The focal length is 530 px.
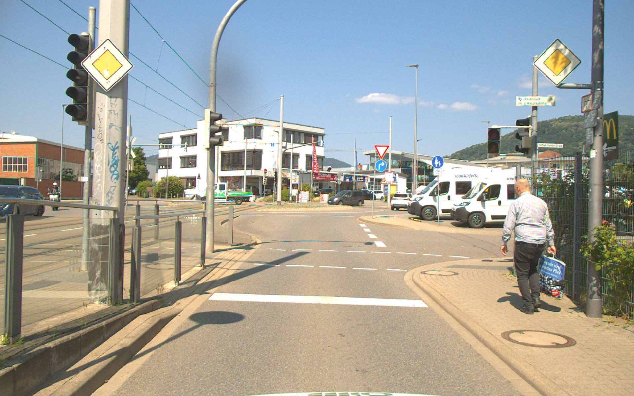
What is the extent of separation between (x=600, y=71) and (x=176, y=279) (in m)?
6.50

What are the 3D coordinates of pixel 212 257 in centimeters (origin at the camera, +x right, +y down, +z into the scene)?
(-236, 129, 1141)

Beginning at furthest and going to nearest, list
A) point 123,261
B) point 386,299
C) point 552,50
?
point 123,261
point 386,299
point 552,50

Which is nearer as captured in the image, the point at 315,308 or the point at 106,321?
the point at 106,321

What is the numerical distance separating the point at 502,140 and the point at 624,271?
5.57 m

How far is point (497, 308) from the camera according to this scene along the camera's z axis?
23.4 ft

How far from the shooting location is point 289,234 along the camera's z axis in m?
18.8

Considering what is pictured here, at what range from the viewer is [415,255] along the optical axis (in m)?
13.9

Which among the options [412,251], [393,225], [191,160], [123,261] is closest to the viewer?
[123,261]

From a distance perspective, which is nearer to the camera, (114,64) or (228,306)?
(114,64)

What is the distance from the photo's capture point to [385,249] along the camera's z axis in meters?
15.0

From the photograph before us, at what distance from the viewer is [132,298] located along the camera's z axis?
22.6 ft

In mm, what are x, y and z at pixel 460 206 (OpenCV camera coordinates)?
(6539, 520, 25292)

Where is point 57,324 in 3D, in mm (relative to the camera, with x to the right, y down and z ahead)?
(-2343, 1094, 4726)

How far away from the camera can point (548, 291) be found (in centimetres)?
692

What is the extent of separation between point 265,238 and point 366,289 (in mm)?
8696

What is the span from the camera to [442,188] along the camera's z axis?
1167 inches

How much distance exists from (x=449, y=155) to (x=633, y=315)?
19.6m

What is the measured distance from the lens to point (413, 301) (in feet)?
25.9

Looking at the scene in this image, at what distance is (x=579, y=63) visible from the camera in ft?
21.5

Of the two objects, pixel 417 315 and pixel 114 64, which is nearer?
pixel 114 64

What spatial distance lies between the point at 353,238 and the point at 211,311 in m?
11.4

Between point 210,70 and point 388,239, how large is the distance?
343 inches
